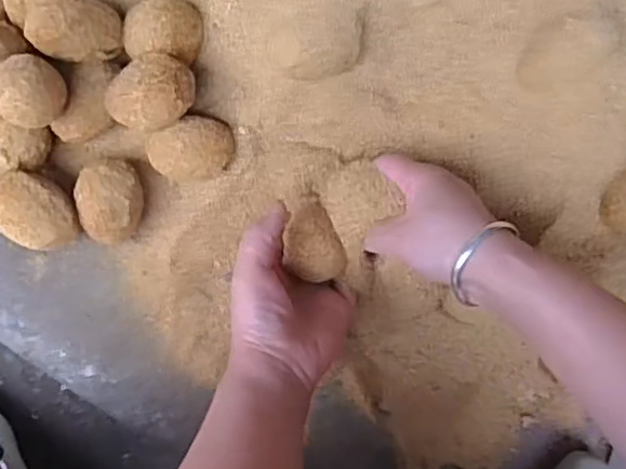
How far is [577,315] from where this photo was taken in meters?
0.352

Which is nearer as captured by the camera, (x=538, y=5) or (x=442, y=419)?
(x=538, y=5)

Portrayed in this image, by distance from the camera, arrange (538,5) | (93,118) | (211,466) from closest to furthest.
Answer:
(211,466) → (538,5) → (93,118)

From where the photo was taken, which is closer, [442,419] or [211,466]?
[211,466]

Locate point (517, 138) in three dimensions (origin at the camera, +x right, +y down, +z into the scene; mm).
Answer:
(142, -67, 467)

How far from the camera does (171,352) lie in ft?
1.685

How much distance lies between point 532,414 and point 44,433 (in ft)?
1.412

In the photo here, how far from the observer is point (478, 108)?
1.540ft

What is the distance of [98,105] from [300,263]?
0.183m

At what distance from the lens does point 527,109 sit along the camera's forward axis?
0.459m

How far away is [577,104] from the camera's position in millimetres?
444

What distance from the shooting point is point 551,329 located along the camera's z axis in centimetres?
36.0

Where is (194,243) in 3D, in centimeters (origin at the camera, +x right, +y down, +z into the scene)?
(-9.0, 0.7, 51.2)

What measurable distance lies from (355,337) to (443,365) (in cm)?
7.1

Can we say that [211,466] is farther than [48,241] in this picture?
No

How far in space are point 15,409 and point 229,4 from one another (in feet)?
1.339

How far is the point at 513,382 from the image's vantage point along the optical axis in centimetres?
51.8

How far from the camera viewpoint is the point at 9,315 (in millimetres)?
514

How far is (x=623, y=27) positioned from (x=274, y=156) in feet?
0.823

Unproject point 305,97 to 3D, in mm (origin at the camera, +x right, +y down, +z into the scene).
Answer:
(-5, -98, 484)

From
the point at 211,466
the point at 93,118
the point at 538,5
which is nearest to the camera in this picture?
the point at 211,466

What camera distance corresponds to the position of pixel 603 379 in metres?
0.345

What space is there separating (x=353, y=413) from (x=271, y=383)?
0.157 m
